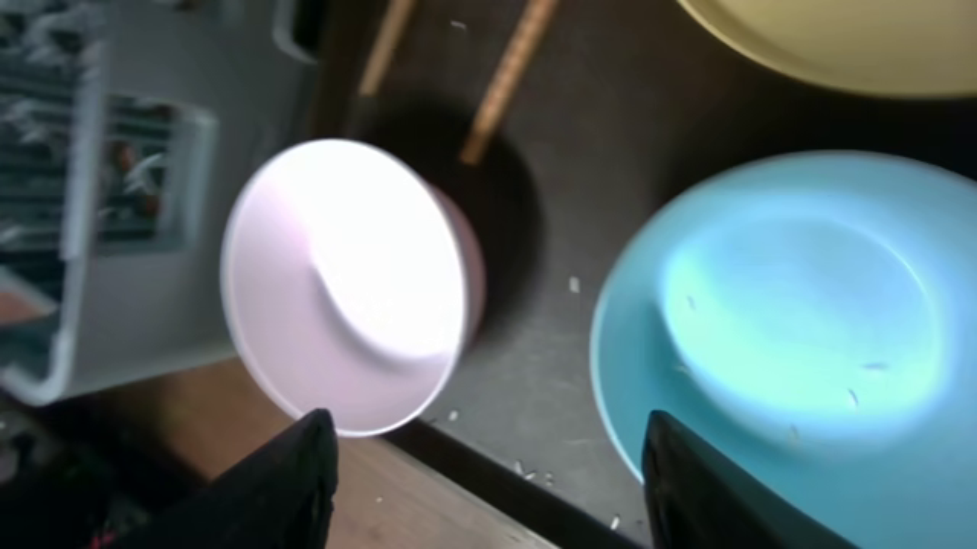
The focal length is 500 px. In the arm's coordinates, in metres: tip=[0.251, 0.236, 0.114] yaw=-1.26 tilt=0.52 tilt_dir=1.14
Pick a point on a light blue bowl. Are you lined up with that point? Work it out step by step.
Light blue bowl: pixel (785, 317)
Where the gripper would land: (597, 332)
Offset right in the picture ≈ 0.068 m
Offset up in the picture ≈ 0.012 m
Picture right, in the arm's axes = (cos(yaw), sin(yaw)) = (cos(-1.26), sin(-1.26)) = (0.306, -0.952)
Picture up, in the arm's axes = (-sin(yaw), cos(yaw)) = (0.952, 0.306)
Move = offset right × picture right + offset up × picture up = 0.068 × (0.306, -0.952) + 0.012 × (0.952, 0.306) = (0.032, -0.061) m
Goal = tip + move = (0.251, 0.236) + (0.032, -0.061) = (0.283, 0.175) m
Distance to move = √(0.032² + (-0.061)²) = 0.069 m
Lined up (within 0.02 m)? 0.069 ≥ 0.02, so no
